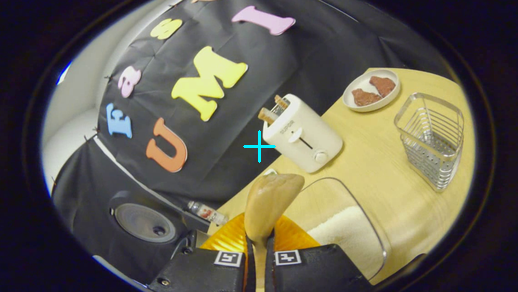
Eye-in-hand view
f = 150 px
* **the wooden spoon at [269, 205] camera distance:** 8.6 centimeters
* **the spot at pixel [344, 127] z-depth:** 36.5 centimeters
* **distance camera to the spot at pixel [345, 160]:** 28.9 centimeters
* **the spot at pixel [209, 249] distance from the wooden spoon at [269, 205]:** 5.4 centimeters
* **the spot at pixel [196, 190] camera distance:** 78.8 centimeters
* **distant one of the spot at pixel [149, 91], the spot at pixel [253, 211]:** the spot at pixel [149, 91]
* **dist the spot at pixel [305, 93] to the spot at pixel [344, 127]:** 28.1 centimeters
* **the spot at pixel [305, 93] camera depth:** 56.8 centimeters
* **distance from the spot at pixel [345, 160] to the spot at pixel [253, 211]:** 28.6 centimeters
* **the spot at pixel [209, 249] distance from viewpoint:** 6.7 centimeters
